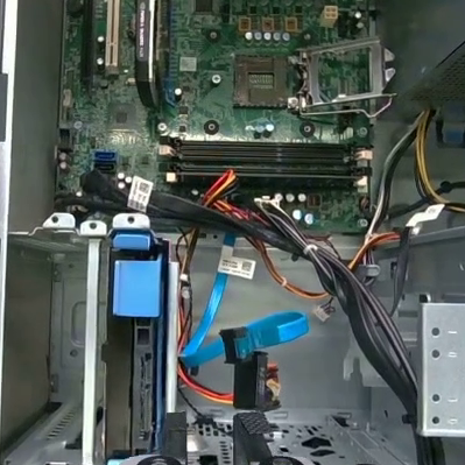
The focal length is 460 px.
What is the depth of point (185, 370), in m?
0.280
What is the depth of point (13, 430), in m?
0.265
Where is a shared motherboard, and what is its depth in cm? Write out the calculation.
Position in the image: (199, 74)
Edge pixels: (62, 89), (384, 103)
Span in pixels = sqrt((384 - 62)^2 + (103 - 89)^2) = 322 px
Real span ≈ 24.7 cm
Distance from the camera = focal length * real span / span in pixels = 460 * 24.7 / 322 = 35.3 cm
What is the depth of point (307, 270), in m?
0.369
